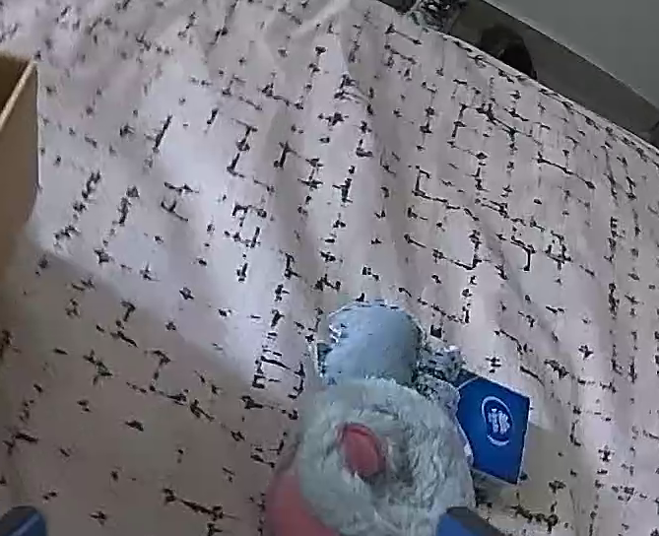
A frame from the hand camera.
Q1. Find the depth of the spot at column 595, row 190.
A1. Looks like 19.5 inches.

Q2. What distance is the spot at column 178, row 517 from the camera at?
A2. 10.3 inches or so.

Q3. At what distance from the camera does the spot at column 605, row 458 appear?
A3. 15.1 inches.

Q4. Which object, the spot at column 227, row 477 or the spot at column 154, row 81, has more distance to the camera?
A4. That would be the spot at column 154, row 81.

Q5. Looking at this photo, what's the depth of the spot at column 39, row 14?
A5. Roughly 15.2 inches from the viewpoint.

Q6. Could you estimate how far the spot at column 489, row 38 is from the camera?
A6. About 56.3 inches from the camera.

